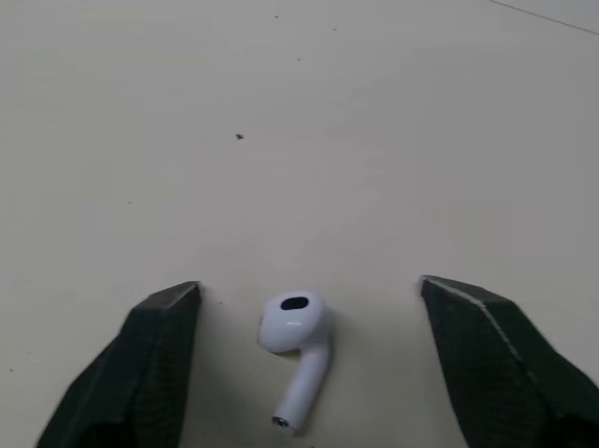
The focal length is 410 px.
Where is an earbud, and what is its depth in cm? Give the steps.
Pixel: (295, 323)
Edges: (295, 292), (295, 435)
Apparent size = 435 - 292 = 143 px
Real size ~ 3.1 cm
Distance from the camera = focal length * real size / apparent size = 410 * 3.1 / 143 = 8.9 cm
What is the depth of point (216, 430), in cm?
8.7
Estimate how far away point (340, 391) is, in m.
0.09
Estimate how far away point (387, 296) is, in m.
0.10
